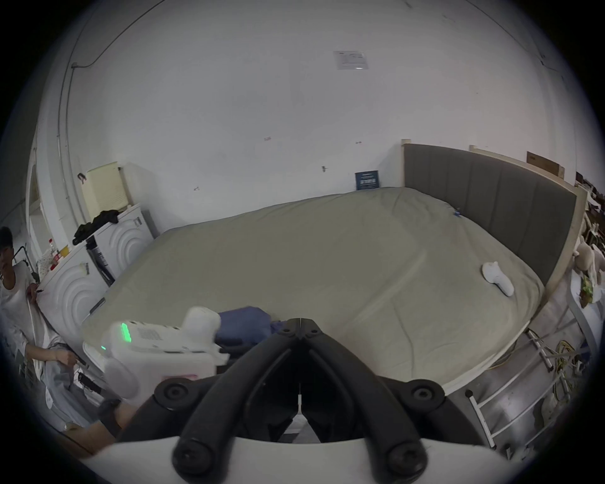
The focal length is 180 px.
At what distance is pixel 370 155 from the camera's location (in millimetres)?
1122

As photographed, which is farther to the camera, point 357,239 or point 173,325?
point 357,239

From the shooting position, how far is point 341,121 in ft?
3.302

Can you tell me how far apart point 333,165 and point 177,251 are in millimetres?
1140

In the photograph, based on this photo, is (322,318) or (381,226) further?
(381,226)

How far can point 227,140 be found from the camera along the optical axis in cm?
104.6

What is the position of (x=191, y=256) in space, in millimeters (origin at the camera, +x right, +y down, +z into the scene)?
(-554, 68, 779)

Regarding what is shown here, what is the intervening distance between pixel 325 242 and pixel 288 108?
37.25 inches

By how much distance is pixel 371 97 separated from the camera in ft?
2.967

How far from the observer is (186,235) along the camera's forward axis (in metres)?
1.063

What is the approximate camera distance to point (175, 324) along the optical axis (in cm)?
41.7

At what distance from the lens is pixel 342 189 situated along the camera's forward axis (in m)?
1.250

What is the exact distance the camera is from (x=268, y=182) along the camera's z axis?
1215mm

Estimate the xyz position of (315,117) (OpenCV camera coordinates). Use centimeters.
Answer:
(8.5, -82.6, 99.3)

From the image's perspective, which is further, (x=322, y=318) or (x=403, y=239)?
(x=403, y=239)

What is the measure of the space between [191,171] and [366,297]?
1418 mm

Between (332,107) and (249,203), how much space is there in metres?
0.909

